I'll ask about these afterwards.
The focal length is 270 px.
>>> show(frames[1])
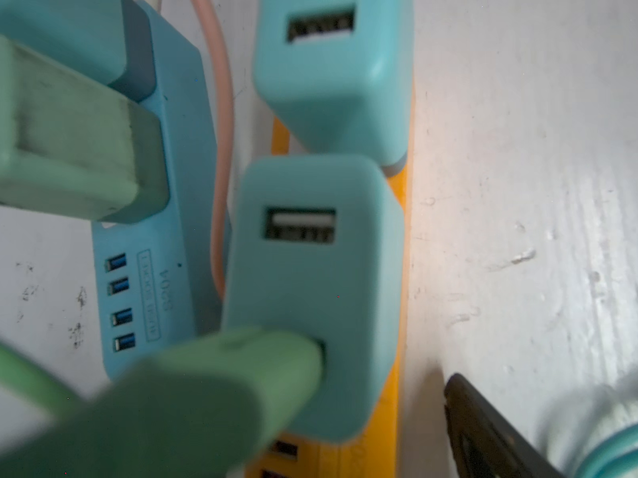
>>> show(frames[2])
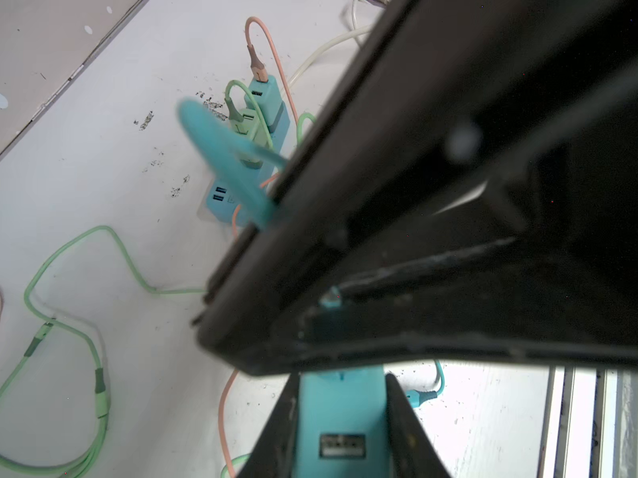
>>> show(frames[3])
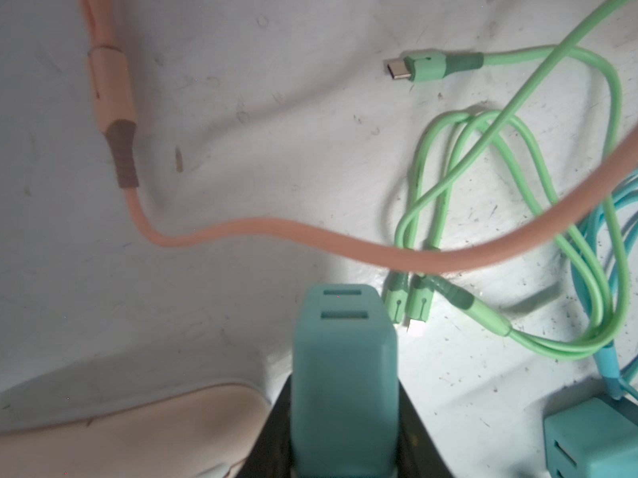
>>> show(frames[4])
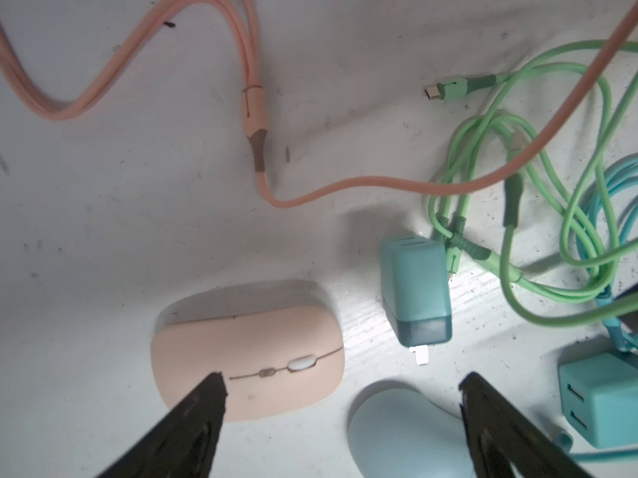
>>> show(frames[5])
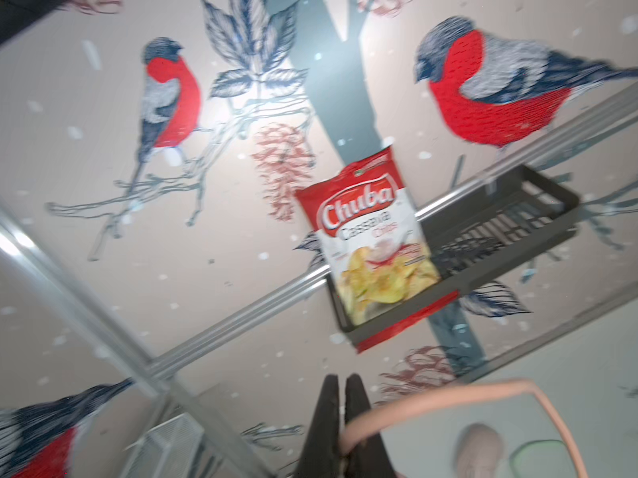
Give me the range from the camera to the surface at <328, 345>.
approx. 0.626 m
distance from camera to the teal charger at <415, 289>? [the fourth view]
approx. 0.121 m
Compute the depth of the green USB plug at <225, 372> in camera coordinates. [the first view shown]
approx. 0.033 m
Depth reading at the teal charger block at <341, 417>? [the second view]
approx. 0.075 m
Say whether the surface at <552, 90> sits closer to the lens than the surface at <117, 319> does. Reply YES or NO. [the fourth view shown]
YES
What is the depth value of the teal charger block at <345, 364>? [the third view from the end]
approx. 0.062 m
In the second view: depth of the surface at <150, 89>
approx. 0.413 m
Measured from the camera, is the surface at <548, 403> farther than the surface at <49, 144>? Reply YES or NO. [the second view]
NO
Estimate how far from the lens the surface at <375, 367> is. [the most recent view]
approx. 0.650 m
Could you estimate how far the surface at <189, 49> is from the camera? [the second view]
approx. 0.434 m
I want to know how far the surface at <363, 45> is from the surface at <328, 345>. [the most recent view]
approx. 0.566 m
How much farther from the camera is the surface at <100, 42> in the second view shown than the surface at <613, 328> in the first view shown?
0.397 m
